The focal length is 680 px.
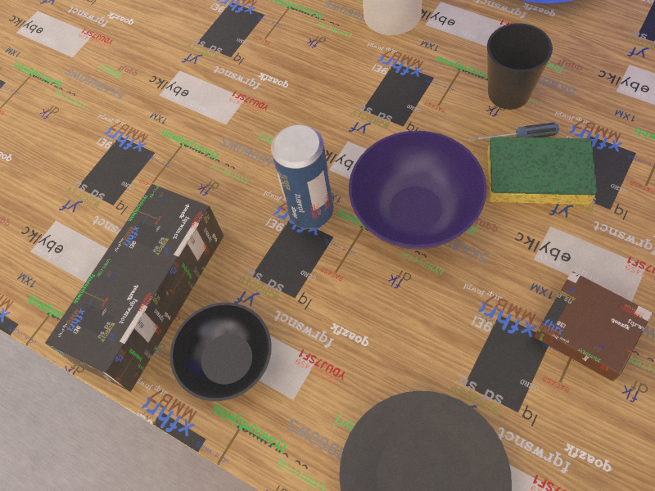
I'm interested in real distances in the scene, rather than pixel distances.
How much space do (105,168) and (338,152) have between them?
292mm

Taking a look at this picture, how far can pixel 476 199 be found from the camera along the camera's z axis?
0.739m

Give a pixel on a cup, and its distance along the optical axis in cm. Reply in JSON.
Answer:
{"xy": [516, 55], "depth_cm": 82.3}

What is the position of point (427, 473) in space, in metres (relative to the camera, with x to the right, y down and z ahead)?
(0.095, 0.217, 0.645)

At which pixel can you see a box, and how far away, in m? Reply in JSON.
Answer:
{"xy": [137, 287], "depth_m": 0.688}

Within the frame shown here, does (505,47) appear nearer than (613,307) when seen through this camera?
No

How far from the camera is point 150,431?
1474mm

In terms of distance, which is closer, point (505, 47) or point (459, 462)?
point (459, 462)

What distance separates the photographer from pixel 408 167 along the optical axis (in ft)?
2.597

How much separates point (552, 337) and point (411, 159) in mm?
256

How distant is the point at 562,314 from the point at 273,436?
1.033ft

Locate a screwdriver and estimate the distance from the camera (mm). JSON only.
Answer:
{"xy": [530, 132], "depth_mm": 798}

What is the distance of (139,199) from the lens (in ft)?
2.693

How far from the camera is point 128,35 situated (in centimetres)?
94.7

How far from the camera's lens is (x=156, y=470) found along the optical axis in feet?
4.708

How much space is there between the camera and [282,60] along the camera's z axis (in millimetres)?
902

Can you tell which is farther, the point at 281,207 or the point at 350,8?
the point at 350,8

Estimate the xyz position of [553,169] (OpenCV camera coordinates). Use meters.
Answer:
(0.253, -0.085, 0.758)

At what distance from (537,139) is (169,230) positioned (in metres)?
0.426

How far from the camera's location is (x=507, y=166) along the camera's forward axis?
0.766 m
